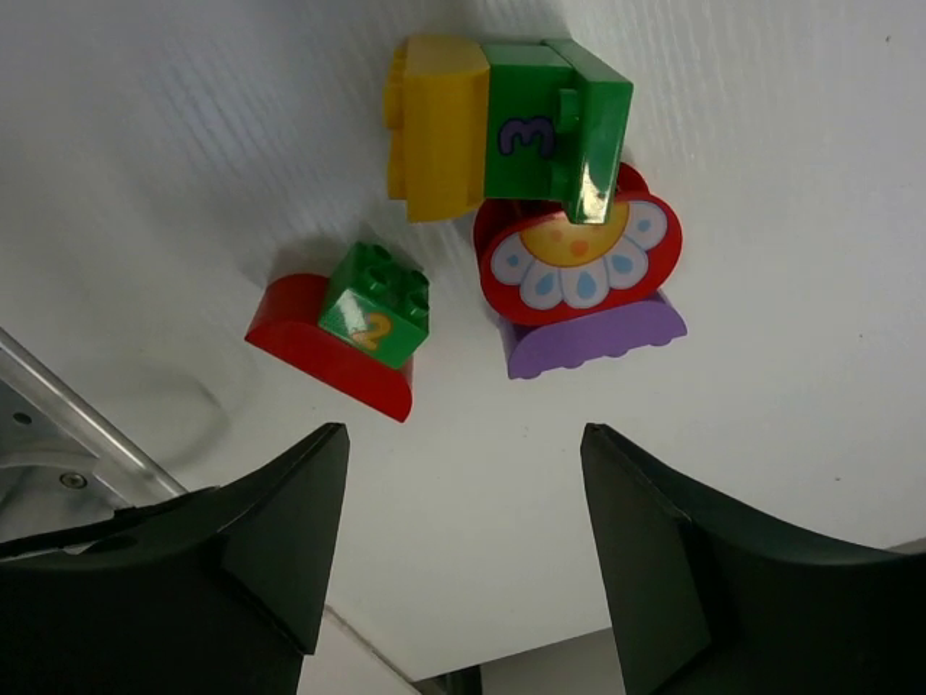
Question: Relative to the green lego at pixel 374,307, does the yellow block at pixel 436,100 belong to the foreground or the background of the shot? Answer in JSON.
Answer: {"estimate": "the foreground"}

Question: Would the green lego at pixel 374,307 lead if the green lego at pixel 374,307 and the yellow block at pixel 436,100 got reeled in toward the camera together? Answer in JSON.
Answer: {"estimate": "no"}

